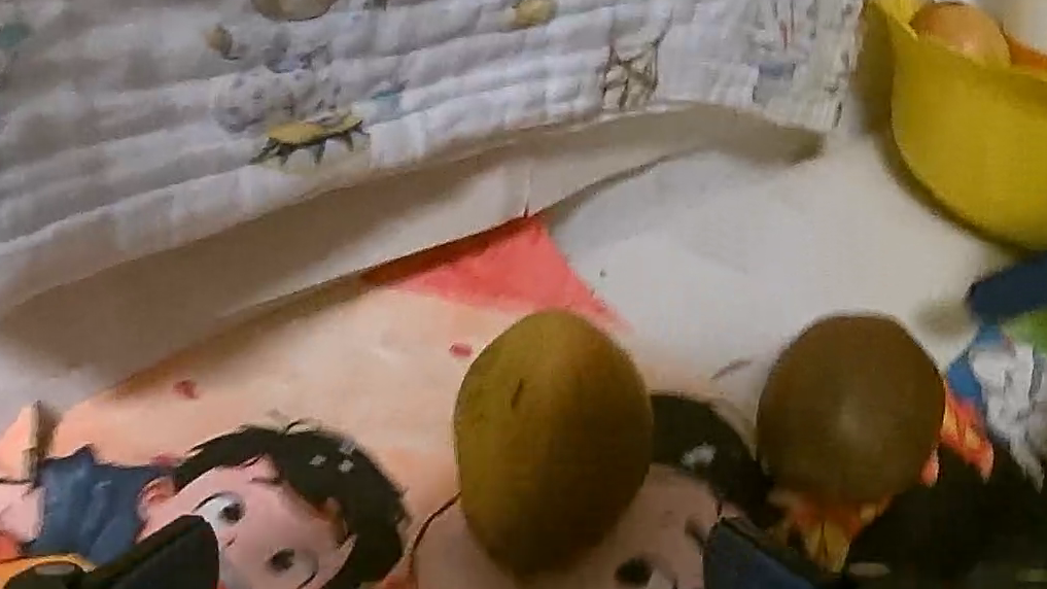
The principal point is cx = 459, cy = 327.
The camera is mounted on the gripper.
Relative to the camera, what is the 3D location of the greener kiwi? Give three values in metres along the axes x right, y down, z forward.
(0.022, 0.024, 0.180)

